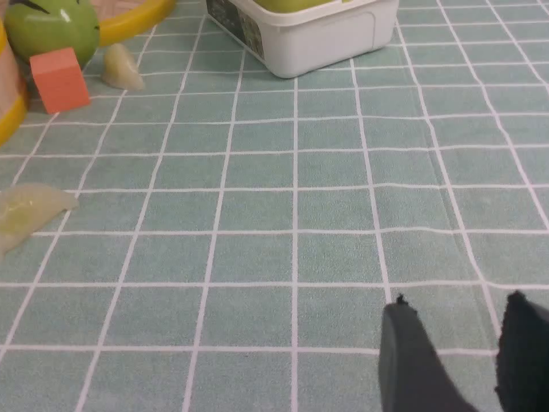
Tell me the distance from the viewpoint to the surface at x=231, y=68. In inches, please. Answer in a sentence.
The distance from the camera to the surface at x=231, y=68 is 18.3 in.
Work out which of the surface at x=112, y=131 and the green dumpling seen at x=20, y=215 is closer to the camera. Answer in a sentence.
Of the surface at x=112, y=131 and the green dumpling seen at x=20, y=215, the one in front from the camera's view is the green dumpling seen at x=20, y=215.
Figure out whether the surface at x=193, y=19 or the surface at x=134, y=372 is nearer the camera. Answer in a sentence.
Between the surface at x=134, y=372 and the surface at x=193, y=19, the one closer to the camera is the surface at x=134, y=372.
